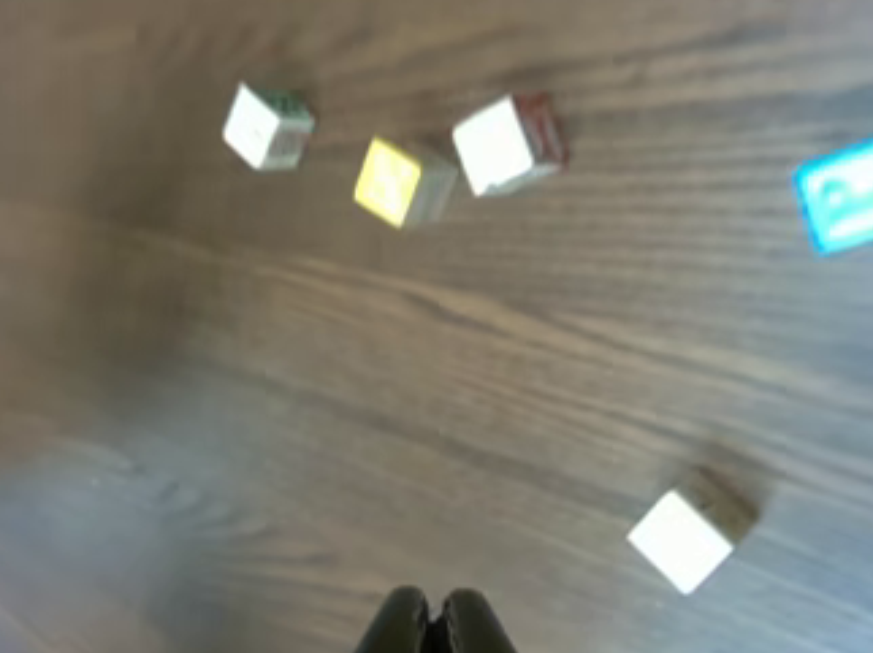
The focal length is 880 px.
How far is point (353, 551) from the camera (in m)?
0.479
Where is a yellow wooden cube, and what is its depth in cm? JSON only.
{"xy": [405, 182], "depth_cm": 38.3}
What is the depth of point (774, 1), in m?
0.311
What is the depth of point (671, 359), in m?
0.353
